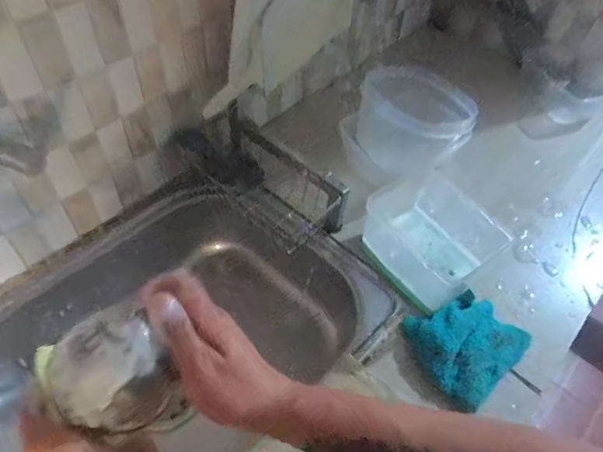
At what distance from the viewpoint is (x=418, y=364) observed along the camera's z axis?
56.4cm

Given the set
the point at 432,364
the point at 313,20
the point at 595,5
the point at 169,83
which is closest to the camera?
the point at 432,364

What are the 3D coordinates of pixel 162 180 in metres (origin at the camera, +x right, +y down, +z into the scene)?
(-0.214, -0.070, 0.709)

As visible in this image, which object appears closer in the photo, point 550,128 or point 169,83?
point 169,83

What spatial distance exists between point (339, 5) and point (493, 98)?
0.550 m

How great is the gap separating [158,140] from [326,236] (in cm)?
28.4

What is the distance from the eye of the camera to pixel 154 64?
1.970ft

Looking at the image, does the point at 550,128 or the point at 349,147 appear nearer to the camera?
the point at 349,147

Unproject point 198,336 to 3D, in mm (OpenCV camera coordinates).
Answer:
(-76, 82, 341)

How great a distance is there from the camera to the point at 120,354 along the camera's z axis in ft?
1.088

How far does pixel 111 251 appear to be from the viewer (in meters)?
0.699

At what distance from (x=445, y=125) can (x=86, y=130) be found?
53.5 cm

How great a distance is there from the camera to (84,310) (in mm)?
683

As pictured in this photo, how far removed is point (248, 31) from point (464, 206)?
372mm

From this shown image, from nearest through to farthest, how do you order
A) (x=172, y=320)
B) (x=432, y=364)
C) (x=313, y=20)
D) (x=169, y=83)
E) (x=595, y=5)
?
(x=172, y=320)
(x=432, y=364)
(x=169, y=83)
(x=313, y=20)
(x=595, y=5)

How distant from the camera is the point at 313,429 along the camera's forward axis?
0.335m

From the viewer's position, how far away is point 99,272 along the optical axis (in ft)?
2.282

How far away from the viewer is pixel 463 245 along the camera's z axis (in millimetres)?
662

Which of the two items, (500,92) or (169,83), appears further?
(500,92)

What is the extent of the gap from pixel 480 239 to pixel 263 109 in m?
0.434

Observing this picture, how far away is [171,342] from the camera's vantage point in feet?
1.106

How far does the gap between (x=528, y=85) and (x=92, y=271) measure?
35.15 inches

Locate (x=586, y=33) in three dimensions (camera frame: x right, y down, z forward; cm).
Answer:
(61.2, -41.5, 99.3)
